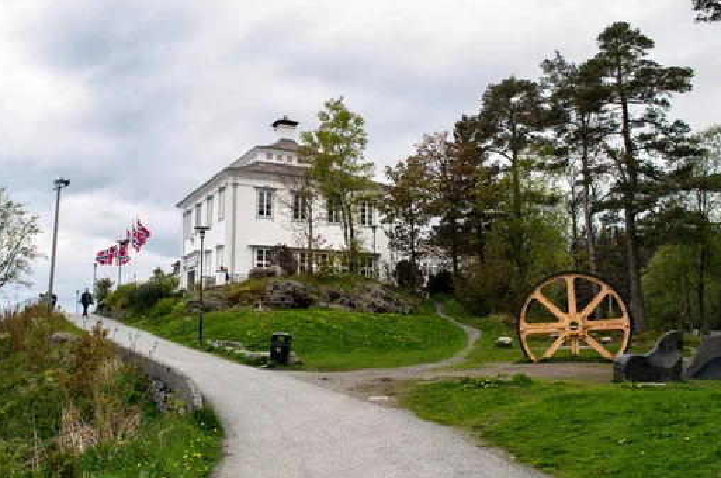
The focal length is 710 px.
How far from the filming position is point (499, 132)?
148 feet

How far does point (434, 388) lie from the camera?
51.0 feet

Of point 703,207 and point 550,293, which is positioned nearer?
point 550,293

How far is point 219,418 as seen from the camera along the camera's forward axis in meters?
12.5

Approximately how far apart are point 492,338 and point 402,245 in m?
18.0

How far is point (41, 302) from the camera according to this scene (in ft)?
105

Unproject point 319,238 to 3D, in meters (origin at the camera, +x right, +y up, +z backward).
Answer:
(-2.52, 0.04, -44.03)

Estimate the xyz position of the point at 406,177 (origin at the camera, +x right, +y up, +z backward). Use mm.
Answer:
(2997, 3951, -46388)

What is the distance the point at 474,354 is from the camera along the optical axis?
25693 millimetres

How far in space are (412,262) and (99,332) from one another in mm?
33795

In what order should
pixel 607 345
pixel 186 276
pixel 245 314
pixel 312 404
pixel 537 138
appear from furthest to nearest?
1. pixel 186 276
2. pixel 537 138
3. pixel 245 314
4. pixel 607 345
5. pixel 312 404

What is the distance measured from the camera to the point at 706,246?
45019 millimetres

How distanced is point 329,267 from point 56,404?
23.2 metres

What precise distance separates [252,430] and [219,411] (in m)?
1.83

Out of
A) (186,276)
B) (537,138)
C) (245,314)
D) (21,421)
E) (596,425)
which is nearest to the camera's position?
(596,425)

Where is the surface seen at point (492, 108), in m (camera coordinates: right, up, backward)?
(8.17, 8.04, -44.55)

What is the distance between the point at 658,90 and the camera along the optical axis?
34.3 meters

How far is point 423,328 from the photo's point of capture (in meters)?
33.2

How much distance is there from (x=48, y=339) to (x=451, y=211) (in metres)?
29.1

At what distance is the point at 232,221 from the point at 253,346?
21101 mm

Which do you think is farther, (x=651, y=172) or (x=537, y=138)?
(x=537, y=138)

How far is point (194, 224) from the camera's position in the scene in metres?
53.4

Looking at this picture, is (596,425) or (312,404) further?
(312,404)
